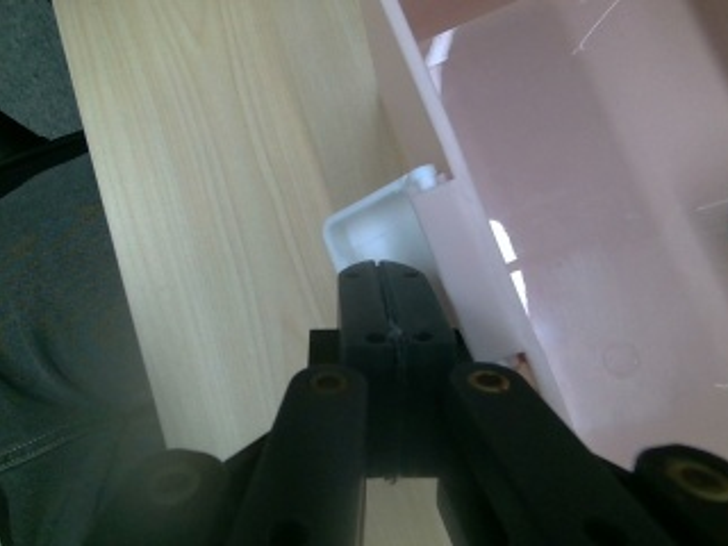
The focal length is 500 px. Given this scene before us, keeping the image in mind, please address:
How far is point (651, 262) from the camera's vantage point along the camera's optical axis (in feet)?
0.668

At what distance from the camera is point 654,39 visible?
0.207 metres

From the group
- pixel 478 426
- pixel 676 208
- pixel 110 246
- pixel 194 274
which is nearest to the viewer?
pixel 478 426

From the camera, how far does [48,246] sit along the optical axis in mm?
304

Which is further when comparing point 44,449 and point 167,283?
point 44,449

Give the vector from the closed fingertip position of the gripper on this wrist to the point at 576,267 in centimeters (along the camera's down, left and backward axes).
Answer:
(-0.9, -8.4, -9.4)

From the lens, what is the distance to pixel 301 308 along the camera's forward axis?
8.69 inches

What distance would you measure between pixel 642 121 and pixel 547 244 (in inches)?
2.45

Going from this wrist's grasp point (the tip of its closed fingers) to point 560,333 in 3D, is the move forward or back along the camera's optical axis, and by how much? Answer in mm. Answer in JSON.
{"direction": "forward", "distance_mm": 94}

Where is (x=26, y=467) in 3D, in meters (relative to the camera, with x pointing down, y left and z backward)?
(0.123, 0.213, -0.297)

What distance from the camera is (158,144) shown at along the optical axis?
23.2 centimetres

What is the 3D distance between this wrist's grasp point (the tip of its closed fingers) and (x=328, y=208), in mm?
116

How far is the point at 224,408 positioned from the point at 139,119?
144mm

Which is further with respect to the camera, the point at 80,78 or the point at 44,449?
the point at 44,449

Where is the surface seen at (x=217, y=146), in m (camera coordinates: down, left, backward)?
(-0.059, 0.069, -0.229)

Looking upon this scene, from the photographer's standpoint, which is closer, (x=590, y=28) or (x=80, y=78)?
(x=590, y=28)

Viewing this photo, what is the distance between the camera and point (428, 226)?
8.2 centimetres

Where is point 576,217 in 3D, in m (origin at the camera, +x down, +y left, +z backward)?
(-0.023, -0.086, -0.207)

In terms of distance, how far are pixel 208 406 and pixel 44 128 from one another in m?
0.985

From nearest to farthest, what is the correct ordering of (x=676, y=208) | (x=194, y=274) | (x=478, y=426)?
(x=478, y=426) < (x=676, y=208) < (x=194, y=274)

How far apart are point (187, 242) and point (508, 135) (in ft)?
0.494

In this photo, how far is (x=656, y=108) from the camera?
8.10 inches

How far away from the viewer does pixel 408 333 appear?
8.4 centimetres

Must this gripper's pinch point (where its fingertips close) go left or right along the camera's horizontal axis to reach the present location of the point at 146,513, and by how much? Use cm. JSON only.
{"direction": "left", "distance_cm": 2.5}

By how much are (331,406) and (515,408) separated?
25 mm

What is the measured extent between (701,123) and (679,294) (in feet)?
0.225

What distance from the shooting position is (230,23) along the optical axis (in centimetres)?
23.1
